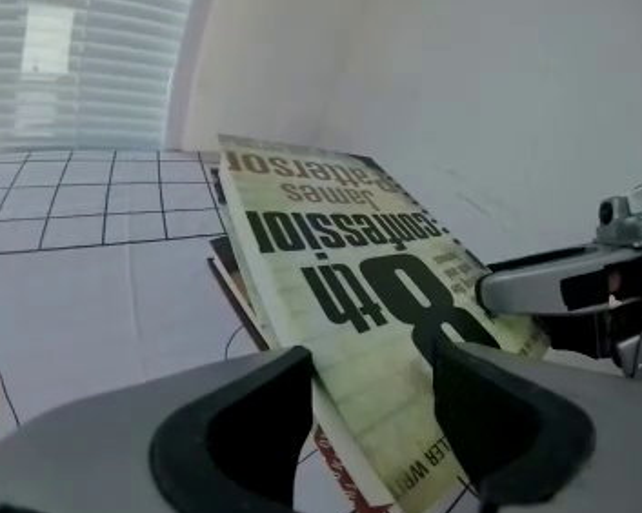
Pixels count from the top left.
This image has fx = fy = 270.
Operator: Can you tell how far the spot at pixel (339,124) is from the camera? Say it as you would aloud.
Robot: Fifty-one centimetres.
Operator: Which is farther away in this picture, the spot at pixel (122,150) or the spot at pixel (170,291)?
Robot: The spot at pixel (122,150).
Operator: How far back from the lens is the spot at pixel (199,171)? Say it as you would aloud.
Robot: Forty-one centimetres.
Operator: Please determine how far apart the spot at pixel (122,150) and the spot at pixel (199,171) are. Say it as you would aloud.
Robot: Thirteen centimetres.
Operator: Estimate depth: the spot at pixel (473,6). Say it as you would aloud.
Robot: Twenty-five centimetres.
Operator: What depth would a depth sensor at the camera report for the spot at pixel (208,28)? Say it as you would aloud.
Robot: Thirty-two centimetres.
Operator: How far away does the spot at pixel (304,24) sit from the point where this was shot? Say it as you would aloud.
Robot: Thirty-eight centimetres.
